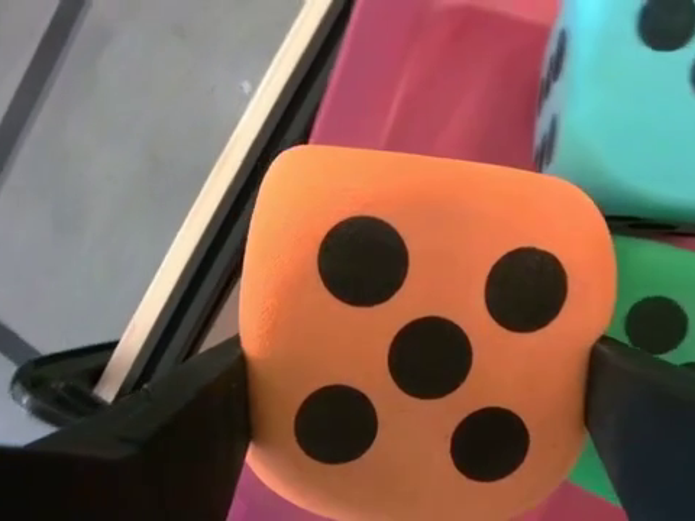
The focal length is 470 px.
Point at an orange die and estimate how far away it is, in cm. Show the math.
Pixel: (416, 355)
Opposite edges: (240, 323), (586, 357)
Apparent span = √((586 - 240)² + (357 - 323)²) = 348 px
True span ≈ 7.2 cm
Distance from the camera = focal length · true span / apparent span = 470 · 7.2 / 348 = 9.7 cm
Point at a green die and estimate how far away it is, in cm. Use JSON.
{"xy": [694, 340], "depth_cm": 13.1}
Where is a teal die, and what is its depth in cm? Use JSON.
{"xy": [687, 107], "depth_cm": 13.1}
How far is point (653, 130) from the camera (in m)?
0.132
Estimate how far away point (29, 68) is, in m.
1.248
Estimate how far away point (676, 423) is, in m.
0.073
